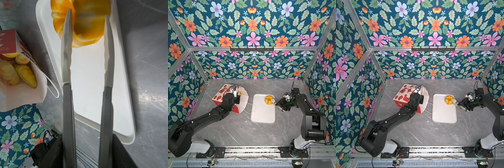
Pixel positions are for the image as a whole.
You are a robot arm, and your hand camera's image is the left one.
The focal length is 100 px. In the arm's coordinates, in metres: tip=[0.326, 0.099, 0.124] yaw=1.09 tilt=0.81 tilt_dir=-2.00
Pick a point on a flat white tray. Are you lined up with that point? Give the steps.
Flat white tray: pixel (89, 86)
Where the gripper would land if lowered vertically: (137, 88)
Offset right in the picture: about -0.097 m
Offset up in the picture: about -0.036 m
Picture right, in the arm's axes = (cos(yaw), sin(yaw)) = (cos(1.09), sin(1.09)) = (0.462, 0.887)
Picture up, in the arm's axes = (-sin(yaw), cos(yaw)) = (-0.887, 0.462)
Move = offset right * picture right + offset up * picture up = -0.097 * (0.462, 0.887) + (-0.036) * (-0.887, 0.462) = (-0.013, -0.103) m
Goal = tip + move = (0.326, 0.099) + (-0.013, -0.103) = (0.313, -0.004) m
Length of the move = sqrt((-0.013)^2 + (-0.103)^2) = 0.104 m
Lined up (within 0.02 m)? 0.104 >= 0.02, so no
